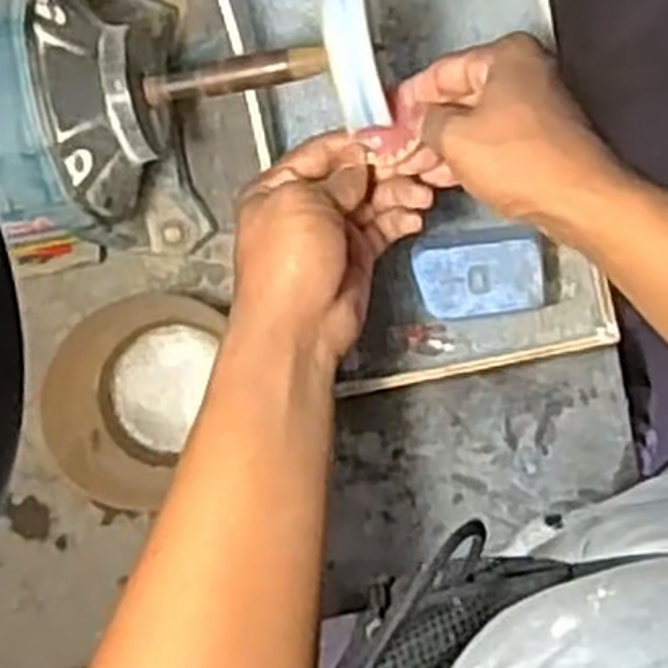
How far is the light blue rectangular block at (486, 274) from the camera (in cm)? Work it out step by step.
Endpoints: (411, 274), (546, 274)
Real span ~ 8.2 cm
Apparent span = 546 - 411 = 135 px
Focal length ~ 1150 px
Distance from the camera = focal length * real span / apparent span = 1150 * 8.2 / 135 = 69.9 cm
